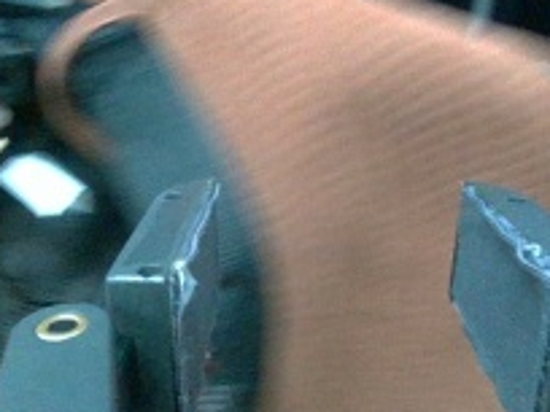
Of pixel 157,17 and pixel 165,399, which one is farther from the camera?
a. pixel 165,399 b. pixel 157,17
b

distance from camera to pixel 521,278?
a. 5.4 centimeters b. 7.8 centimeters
b

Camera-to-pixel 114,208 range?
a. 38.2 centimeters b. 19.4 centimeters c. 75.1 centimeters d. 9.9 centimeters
b

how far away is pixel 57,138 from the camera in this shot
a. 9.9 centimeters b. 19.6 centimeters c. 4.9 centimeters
b

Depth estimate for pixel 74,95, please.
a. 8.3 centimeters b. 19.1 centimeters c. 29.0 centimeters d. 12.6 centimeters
b

